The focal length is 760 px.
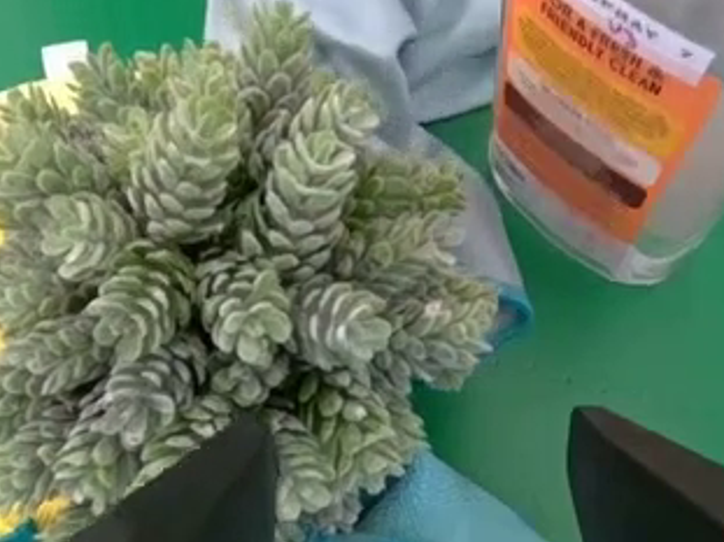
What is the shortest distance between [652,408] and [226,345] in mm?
181

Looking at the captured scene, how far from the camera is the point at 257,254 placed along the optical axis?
16.8 cm

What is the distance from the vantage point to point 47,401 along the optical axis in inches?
6.99

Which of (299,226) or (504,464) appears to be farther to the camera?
(504,464)

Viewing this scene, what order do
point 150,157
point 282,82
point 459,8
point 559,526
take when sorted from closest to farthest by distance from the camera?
point 150,157 → point 282,82 → point 559,526 → point 459,8

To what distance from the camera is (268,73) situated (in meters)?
0.190

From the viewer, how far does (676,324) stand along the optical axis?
0.936ft

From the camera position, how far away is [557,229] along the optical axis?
287 mm

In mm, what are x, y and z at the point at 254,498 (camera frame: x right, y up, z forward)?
(-13, -27, 88)

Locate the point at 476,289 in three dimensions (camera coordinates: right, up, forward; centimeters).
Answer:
(2.8, -0.5, 19.0)

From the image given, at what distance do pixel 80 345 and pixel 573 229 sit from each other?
180 millimetres

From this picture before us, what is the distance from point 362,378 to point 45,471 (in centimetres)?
7.7

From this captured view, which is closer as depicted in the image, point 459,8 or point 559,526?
point 559,526

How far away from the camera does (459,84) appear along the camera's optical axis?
0.326m

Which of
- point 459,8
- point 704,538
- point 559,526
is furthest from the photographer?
point 459,8

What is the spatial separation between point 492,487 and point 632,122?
0.138 metres

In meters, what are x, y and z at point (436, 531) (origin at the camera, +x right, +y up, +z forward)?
(0.025, -0.086, 0.244)

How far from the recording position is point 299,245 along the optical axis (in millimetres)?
167

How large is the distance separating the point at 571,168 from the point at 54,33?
26.3 centimetres

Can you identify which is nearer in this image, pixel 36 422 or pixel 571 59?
pixel 36 422

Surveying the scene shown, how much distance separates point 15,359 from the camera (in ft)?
0.572

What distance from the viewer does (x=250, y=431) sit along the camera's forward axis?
0.310 feet

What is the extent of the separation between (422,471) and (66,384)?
0.126m
